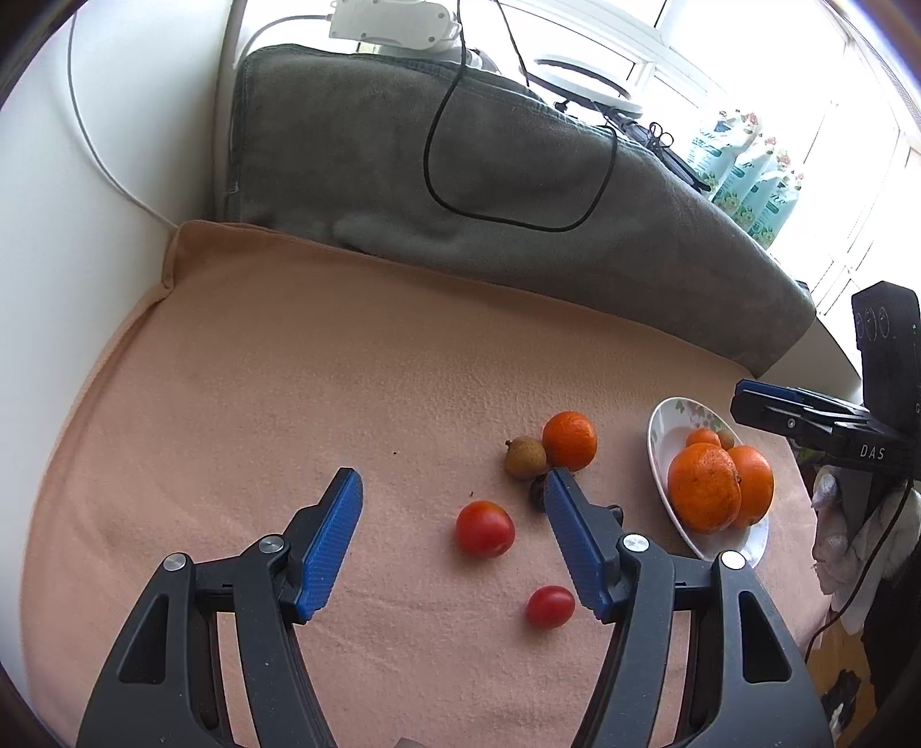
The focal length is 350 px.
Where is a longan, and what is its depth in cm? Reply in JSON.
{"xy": [525, 458], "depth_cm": 20.9}
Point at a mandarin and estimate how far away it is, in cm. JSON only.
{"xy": [570, 441], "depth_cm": 21.5}
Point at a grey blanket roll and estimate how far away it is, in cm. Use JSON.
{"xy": [489, 190], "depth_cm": 26.5}
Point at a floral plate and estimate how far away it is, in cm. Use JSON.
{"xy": [662, 426], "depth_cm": 26.8}
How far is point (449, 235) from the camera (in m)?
0.297
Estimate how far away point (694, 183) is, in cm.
28.6
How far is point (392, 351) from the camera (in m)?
0.259
